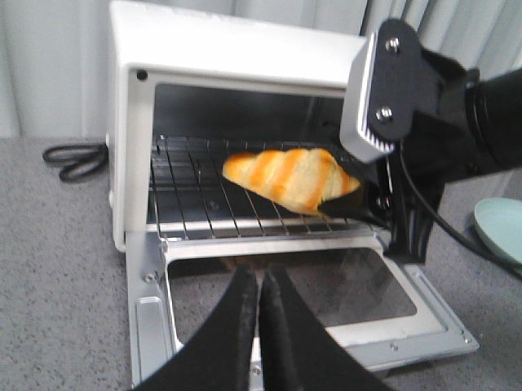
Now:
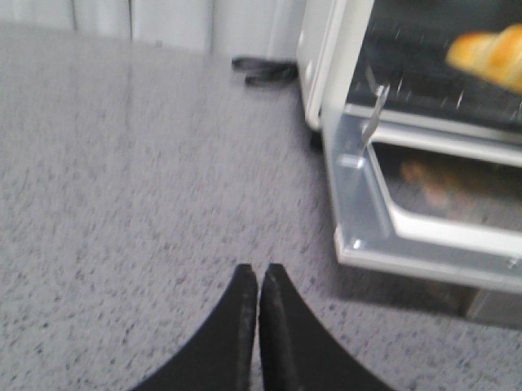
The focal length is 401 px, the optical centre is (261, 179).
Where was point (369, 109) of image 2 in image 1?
[166, 225]
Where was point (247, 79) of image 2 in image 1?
[61, 174]
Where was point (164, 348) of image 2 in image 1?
out of view
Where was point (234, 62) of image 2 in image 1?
[45, 155]
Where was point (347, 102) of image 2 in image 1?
[148, 223]
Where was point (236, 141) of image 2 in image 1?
[51, 269]
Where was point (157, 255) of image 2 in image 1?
out of view
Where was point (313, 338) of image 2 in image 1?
on the gripper
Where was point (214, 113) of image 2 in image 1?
[27, 234]
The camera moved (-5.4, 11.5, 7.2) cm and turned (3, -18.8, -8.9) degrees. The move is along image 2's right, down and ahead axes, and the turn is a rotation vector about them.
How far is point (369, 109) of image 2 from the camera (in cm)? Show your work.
Same point in image 1: (166, 225)
Lens distortion: small
With the camera's turn undone = (166, 225) rotated by (-3, 18.8, 8.9) degrees = (291, 240)
Shift in y = 240 - 109 = 131 px
Pixels from centre = 240 - 179 = 61 px
Depth = (focal length * move down - pixels from centre * move ahead) / shift = (401 * 11.5 - 61 * 7.2) / 131 = (4611.5 - 439.2) / 131 = 4172.3 / 131 = 31.8 cm
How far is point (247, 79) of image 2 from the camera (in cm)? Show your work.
Same point in image 1: (61, 174)
Lens distortion: small
With the camera's turn undone = (61, 174) rotated by (-3, 18.8, 8.9) degrees = (208, 176)
Shift in y = 176 - 79 = 97 px
Pixels from centre = 176 - 179 = -3 px
Depth = (focal length * move down - pixels from centre * move ahead) / shift = (401 * 11.5 - (-3) * 7.2) / 97 = (4611.5 - (-21.6)) / 97 = 4633.1 / 97 = 47.8 cm
